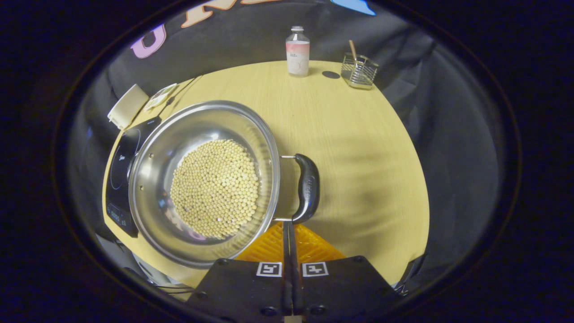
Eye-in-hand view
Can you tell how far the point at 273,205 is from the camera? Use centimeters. 13.9 centimeters.
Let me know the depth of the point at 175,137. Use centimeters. 21.2 centimeters.
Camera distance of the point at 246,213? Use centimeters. 19.8 centimeters.
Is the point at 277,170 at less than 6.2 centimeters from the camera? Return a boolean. False
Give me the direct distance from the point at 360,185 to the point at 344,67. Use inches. 14.8 inches.
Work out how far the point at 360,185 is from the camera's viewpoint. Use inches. 8.1 inches.
